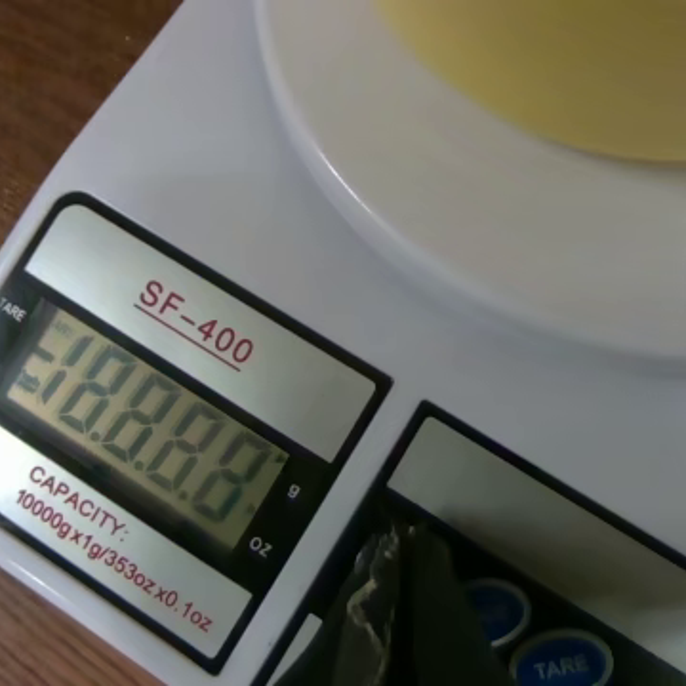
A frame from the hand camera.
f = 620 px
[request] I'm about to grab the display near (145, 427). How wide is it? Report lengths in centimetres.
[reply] ~1.8 cm
